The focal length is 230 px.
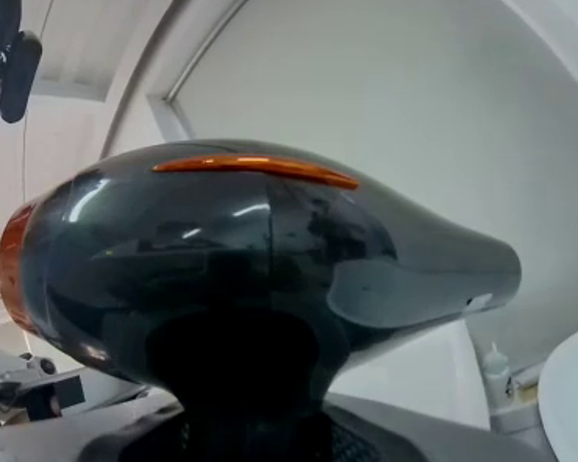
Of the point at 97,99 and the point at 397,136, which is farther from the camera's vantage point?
the point at 97,99

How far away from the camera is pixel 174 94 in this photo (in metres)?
1.428

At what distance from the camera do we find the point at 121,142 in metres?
1.547

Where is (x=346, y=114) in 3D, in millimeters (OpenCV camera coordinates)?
(231, -461, 926)

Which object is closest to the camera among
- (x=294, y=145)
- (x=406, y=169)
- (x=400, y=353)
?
(x=400, y=353)

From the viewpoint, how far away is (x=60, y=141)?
1383mm

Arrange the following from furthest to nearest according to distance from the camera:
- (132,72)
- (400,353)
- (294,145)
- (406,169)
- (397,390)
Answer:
(132,72) → (294,145) → (406,169) → (400,353) → (397,390)

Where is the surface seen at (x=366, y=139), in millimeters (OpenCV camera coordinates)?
(294, -347, 893)

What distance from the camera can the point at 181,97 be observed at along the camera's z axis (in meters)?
1.412

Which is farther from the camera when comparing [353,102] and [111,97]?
[111,97]

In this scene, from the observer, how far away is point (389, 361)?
62.1 cm

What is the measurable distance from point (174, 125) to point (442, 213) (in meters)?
1.502

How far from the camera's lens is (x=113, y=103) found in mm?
1339

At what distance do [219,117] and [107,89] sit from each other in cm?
99.8

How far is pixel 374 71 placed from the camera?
86.0 cm

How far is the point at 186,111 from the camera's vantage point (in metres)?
1.387

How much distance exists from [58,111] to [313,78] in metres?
1.772

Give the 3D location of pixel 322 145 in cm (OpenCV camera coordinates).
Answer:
(14.1, -34.9, 97.9)

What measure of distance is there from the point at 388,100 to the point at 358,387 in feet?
3.223

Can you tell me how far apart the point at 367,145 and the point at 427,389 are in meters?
0.804

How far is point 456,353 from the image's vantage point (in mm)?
489

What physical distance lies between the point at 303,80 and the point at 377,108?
13.96 inches

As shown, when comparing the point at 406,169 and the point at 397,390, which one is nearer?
the point at 397,390
